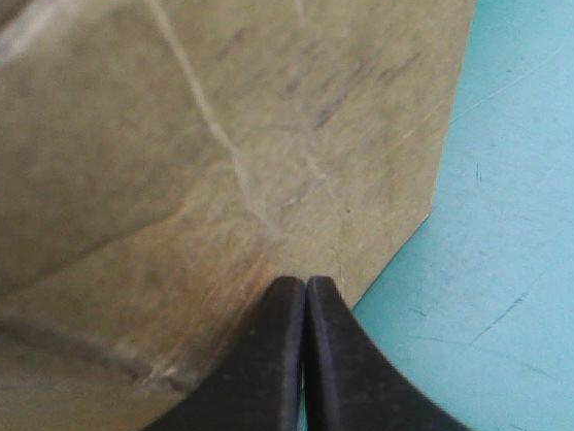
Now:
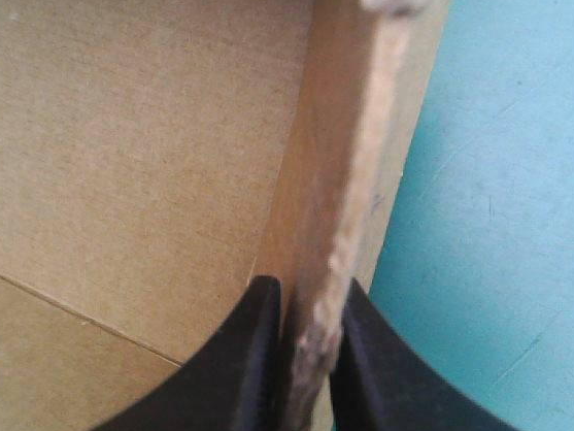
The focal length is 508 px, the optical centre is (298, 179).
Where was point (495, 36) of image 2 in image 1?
[488, 32]
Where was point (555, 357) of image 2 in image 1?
[538, 316]
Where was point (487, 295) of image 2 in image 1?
[471, 253]
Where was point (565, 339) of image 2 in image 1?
[547, 300]
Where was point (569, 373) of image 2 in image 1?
[551, 333]
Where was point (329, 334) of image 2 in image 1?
moved
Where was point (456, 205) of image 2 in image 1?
[444, 170]
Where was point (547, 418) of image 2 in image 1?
[528, 378]
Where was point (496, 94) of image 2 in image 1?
[487, 78]
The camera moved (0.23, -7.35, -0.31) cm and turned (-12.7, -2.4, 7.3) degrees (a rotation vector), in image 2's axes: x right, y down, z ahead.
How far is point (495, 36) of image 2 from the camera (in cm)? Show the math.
Match in image 1: (488, 32)
Lens distortion: small
With the camera's turn undone = (488, 32) rotated by (12.7, 2.4, -7.3) degrees = (503, -133)
Parallax in y = -133 - 36 = -169 px
Pixels from centre = -133 - 179 = -312 px
Depth = (focal length * move down - pixels from centre * move ahead) / parallax = (508 * (-7.35) - (-312) * (-0.31)) / (-169) = (-3733.8 - 96.72) / (-169) = -3830.52 / (-169) = 22.7 cm
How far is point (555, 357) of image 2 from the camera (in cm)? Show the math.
Match in image 1: (538, 316)
Lens distortion: small
With the camera's turn undone = (538, 316) rotated by (12.7, 2.4, -7.3) degrees = (566, 170)
Parallax in y = 170 - 357 = -187 px
Pixels from centre = 170 - 179 = -9 px
Depth = (focal length * move down - pixels from centre * move ahead) / parallax = (508 * (-7.35) - (-9) * (-0.31)) / (-187) = (-3733.8 - 2.79) / (-187) = -3736.59 / (-187) = 20.0 cm
